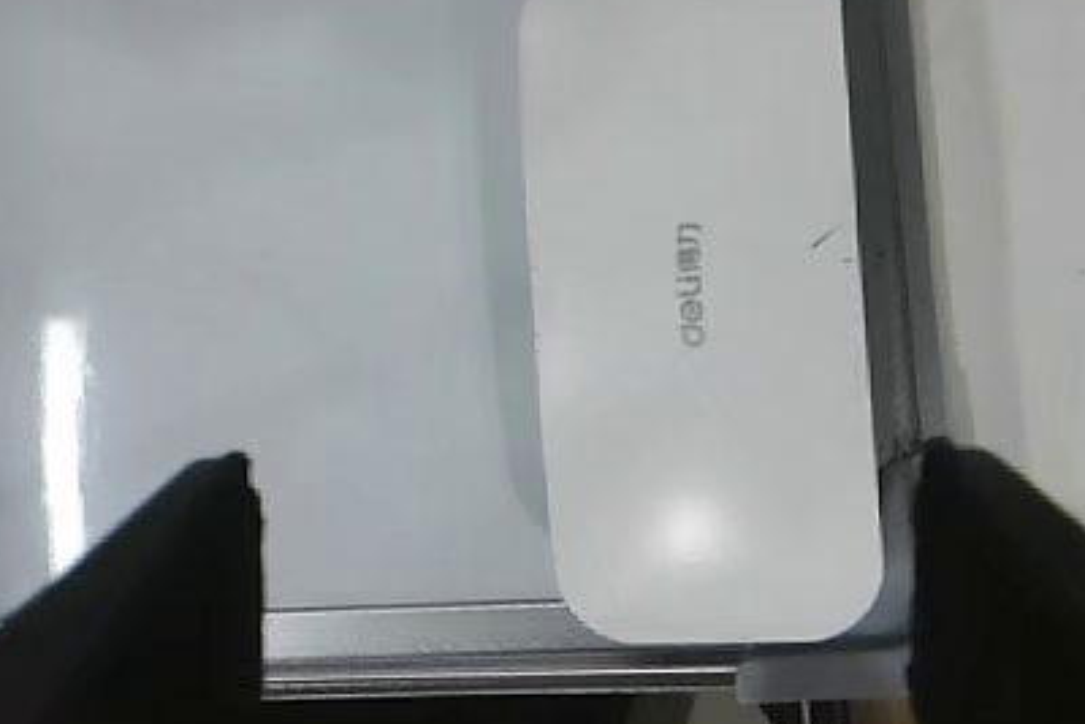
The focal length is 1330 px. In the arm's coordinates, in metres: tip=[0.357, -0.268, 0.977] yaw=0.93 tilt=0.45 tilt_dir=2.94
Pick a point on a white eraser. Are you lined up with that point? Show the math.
White eraser: at (701, 334)
Spot straight below the gripper: (702, 378)
Error right in the image ≈ 0.000 m
Error up in the image ≈ 0.009 m
Image right, in the arm's axes = (cos(yaw), sin(yaw)) = (cos(0.93), sin(0.93)) = (0.598, 0.802)
Image up, in the arm's axes = (-sin(yaw), cos(yaw)) = (-0.802, 0.598)
Move = error right × image right + error up × image up = 0.000 × (0.598, 0.802) + 0.009 × (-0.802, 0.598) = (-0.007, 0.005) m
Target = tip + move = (0.357, -0.268) + (-0.007, 0.005) = (0.350, -0.263) m
Length of the move = √((-0.007)² + 0.005²) = 0.009 m
Lined up (within 0.02 m)? 0.009 < 0.02, so yes
